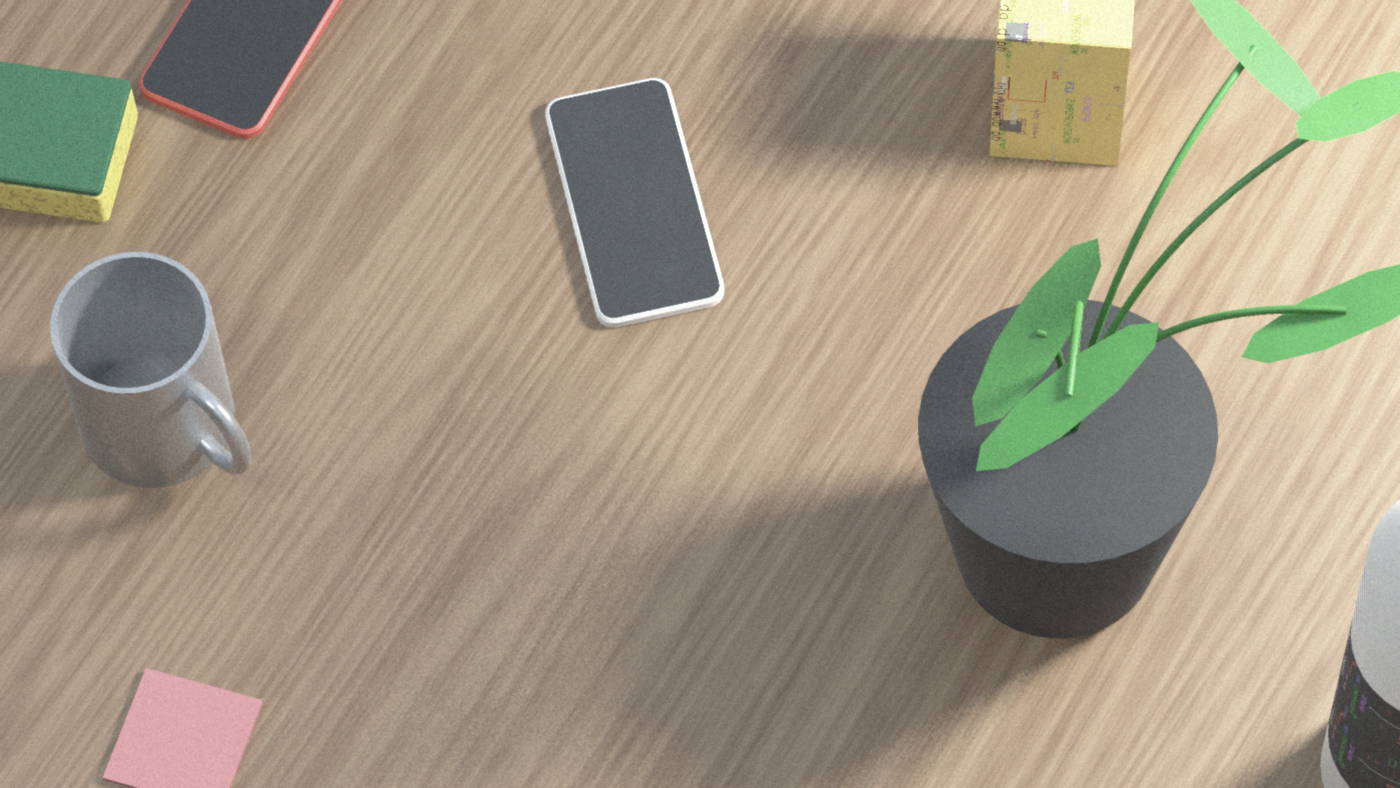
The distance of the tile at (182, 735) from the phone at (634, 203) is about 0.38 m.
The distance between the camera and the box at (1061, 79) comes out to 2.46 m.
From the viewpoint of this photo, the tile at (182, 735) is 2.39 m away.
As the crow flies, the mug at (146, 371) to the box at (1061, 79) is 0.51 m.
The scene depth at the mug at (146, 371) is 2.48 m.
